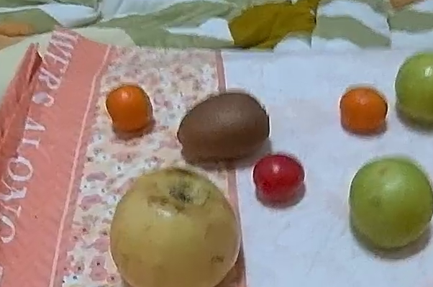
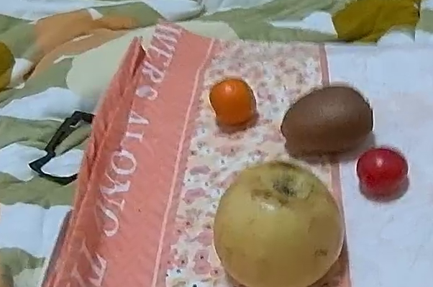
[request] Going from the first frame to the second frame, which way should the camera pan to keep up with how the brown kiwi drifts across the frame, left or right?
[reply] Right.
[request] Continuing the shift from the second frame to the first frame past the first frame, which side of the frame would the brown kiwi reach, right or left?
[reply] Left.
